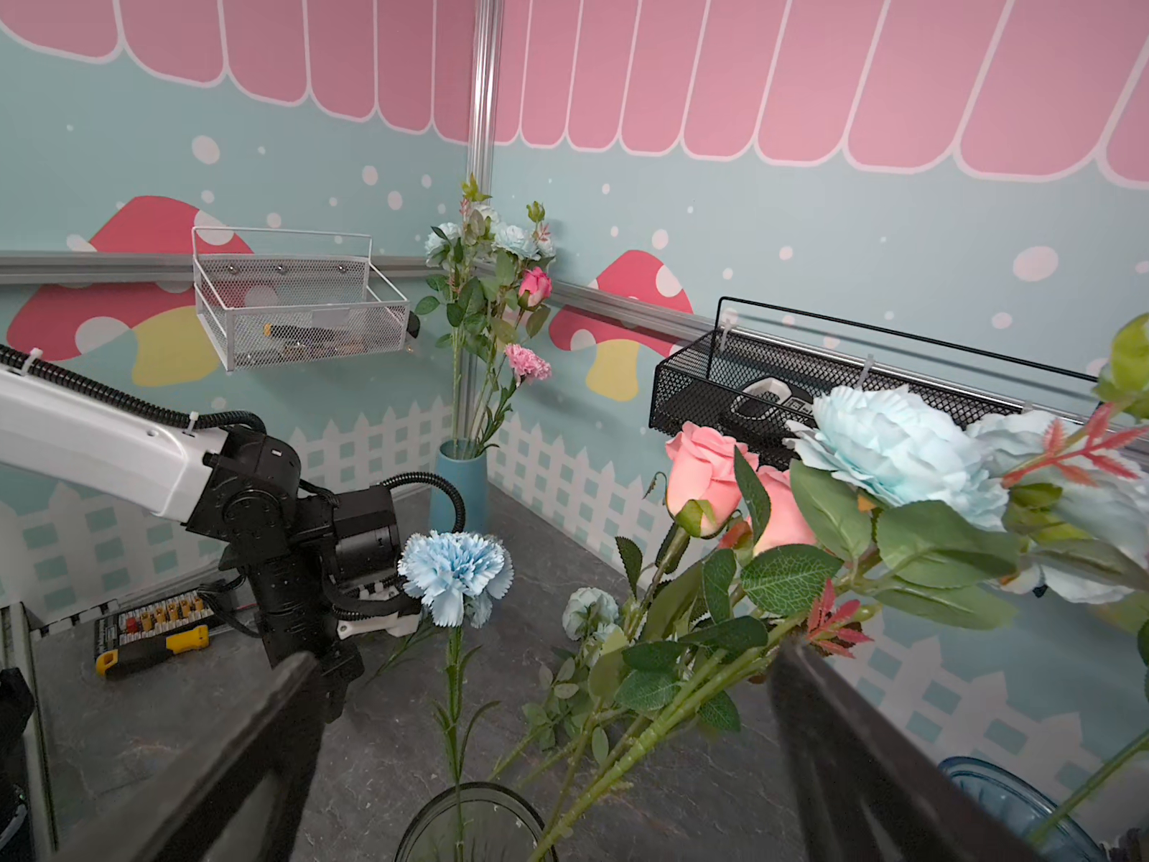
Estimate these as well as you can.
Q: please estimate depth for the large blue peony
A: 176 millimeters
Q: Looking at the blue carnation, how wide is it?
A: 70 millimeters
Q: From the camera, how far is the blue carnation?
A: 285 millimeters
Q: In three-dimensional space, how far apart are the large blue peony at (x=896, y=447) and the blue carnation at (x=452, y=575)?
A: 225 millimeters
